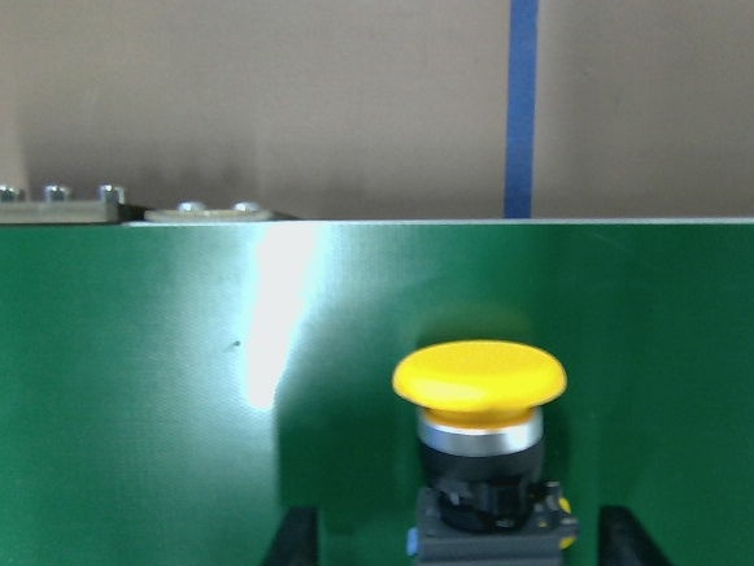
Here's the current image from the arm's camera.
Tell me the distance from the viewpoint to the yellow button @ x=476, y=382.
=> 5 inches
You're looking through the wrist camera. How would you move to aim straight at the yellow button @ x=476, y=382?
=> 0 inches to the right; 2 inches up
